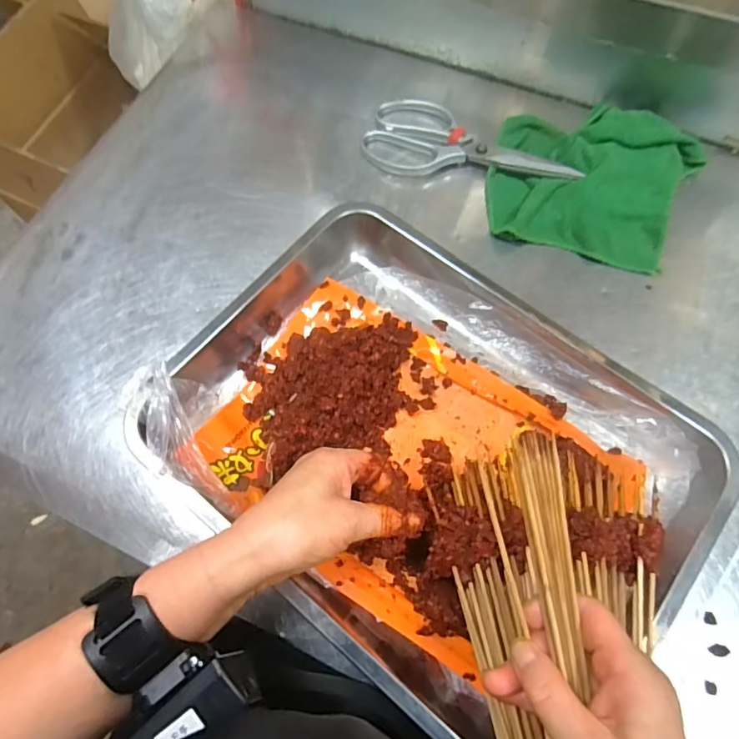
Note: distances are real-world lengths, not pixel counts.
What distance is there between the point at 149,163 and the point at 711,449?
589mm

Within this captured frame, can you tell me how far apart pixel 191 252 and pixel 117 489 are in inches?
9.09

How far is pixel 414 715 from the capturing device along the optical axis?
1.002ft

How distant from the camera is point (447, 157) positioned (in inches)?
20.13

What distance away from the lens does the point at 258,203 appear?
52.0cm

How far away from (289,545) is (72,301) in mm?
345

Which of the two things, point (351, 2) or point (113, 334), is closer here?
point (113, 334)

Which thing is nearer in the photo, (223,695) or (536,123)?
(223,695)

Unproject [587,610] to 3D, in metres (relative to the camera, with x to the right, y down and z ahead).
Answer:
(0.116, 0.128, 0.266)

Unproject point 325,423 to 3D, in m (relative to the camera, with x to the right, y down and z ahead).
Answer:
(-0.035, 0.042, 0.395)

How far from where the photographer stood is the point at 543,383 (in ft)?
1.365

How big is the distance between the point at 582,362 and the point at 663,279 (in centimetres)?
14.9

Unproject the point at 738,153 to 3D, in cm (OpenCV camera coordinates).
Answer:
(38.7, -22.6, 52.5)

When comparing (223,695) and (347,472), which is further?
(347,472)

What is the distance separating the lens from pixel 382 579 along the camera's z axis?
37.0 centimetres

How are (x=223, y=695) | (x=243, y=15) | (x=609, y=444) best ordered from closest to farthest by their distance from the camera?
(x=223, y=695), (x=609, y=444), (x=243, y=15)

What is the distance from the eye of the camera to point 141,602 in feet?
0.858

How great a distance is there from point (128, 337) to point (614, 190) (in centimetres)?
47.5

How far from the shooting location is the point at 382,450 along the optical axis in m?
0.409

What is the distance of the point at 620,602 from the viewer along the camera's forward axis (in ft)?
1.040

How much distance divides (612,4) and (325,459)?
56.4 centimetres

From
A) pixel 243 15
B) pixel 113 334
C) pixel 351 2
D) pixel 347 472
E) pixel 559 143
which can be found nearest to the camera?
pixel 347 472

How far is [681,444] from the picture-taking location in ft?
1.248
